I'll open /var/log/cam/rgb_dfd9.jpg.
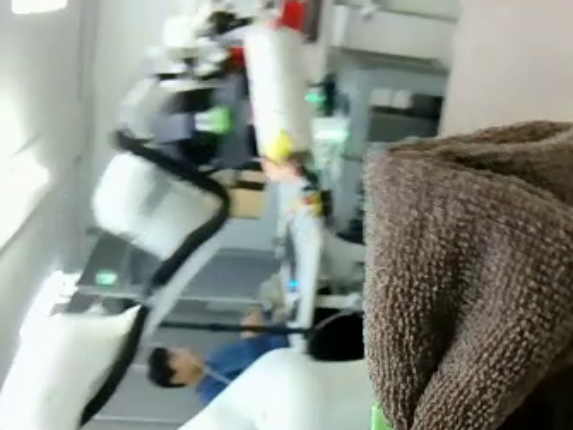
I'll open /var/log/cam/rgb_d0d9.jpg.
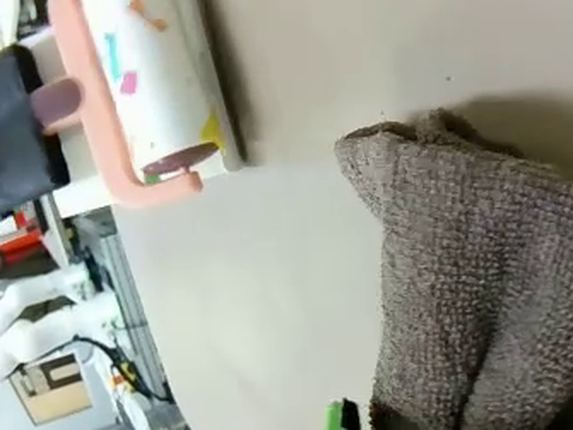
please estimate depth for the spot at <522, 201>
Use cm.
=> Maybe 12 centimetres.
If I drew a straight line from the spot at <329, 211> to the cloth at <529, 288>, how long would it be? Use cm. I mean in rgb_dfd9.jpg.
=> Close to 222 centimetres.
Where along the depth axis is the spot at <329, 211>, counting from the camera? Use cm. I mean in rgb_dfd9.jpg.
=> 232 centimetres.
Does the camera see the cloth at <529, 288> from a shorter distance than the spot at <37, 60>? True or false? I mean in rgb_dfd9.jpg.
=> true
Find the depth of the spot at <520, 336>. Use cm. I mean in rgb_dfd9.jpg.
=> Its depth is about 11 centimetres.
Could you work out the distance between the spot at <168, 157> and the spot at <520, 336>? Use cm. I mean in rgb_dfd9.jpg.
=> That's roughly 59 centimetres.
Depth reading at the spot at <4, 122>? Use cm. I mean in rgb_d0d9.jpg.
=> Maybe 29 centimetres.
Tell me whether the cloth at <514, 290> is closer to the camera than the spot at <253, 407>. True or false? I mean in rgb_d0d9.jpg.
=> true
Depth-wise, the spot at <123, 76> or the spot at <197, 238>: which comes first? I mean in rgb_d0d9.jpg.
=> Going with the spot at <123, 76>.
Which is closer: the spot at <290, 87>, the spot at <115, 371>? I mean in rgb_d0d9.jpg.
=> Pretty sure it's the spot at <290, 87>.
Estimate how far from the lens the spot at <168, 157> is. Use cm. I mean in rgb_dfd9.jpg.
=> Looks like 67 centimetres.
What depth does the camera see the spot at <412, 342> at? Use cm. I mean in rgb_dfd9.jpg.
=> Looks like 12 centimetres.
